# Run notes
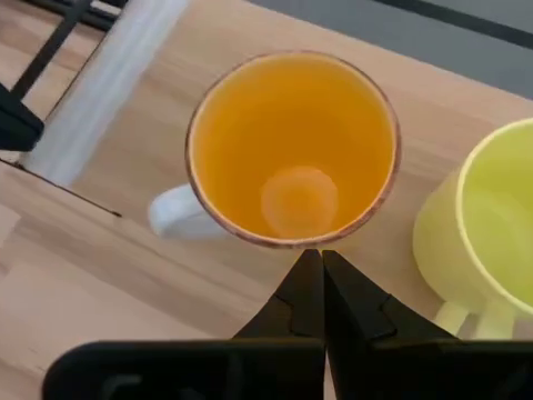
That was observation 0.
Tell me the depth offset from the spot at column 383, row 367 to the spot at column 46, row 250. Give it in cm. 36.5 cm
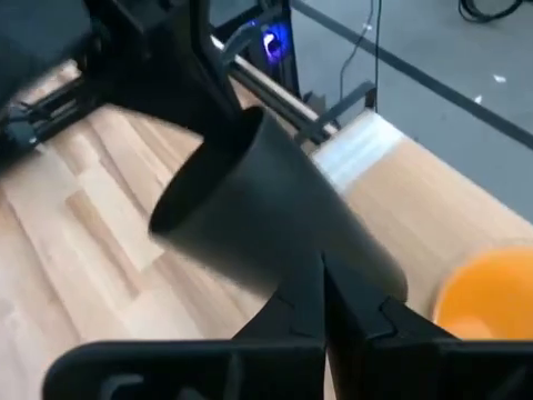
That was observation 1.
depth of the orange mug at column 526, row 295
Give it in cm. 17.0 cm
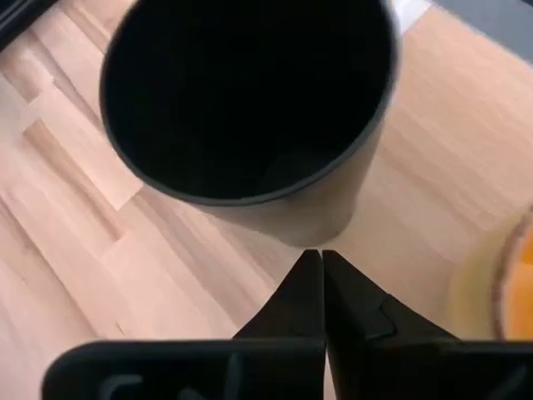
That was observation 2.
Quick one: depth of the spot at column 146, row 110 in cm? 11.6 cm
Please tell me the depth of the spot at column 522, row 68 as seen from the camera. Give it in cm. 20.4 cm
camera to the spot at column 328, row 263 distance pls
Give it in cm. 9.3 cm
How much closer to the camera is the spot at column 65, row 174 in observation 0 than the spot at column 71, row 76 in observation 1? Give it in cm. 39.8 cm
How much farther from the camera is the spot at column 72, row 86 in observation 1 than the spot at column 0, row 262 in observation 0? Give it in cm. 23.0 cm
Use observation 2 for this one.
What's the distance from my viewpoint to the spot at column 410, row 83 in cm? 22.1 cm
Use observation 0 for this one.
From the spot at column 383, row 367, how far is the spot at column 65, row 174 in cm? 28.0 cm
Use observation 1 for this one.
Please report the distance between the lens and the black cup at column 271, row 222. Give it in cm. 15.3 cm
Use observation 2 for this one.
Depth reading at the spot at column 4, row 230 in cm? 43.7 cm
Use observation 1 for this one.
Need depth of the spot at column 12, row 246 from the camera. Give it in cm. 52.0 cm
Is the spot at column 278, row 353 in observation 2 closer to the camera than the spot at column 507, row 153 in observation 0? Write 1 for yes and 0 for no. 1
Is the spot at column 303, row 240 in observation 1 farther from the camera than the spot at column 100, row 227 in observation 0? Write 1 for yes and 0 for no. 0
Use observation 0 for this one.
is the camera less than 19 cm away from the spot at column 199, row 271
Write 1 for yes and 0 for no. 0
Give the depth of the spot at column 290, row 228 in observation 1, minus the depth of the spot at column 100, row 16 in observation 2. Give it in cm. -34.0 cm
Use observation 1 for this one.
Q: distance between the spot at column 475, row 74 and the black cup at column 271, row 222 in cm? 183.9 cm
